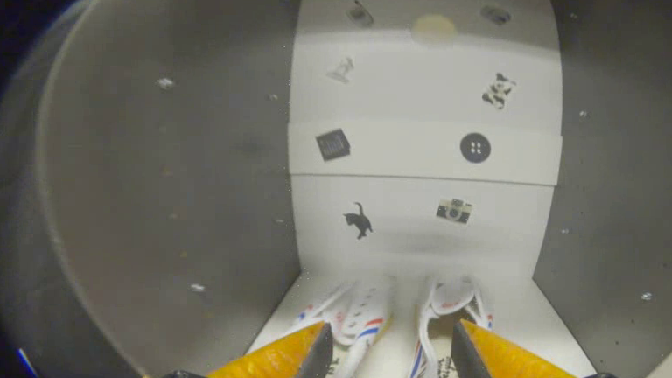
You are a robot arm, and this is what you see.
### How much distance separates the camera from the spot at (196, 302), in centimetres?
17.9

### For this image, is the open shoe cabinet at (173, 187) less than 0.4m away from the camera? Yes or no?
Yes

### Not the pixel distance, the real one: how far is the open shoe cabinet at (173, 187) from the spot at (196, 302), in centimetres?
9.4

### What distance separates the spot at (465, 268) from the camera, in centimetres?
34.5

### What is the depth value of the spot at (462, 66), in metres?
0.298

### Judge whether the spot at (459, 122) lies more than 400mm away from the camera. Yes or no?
No

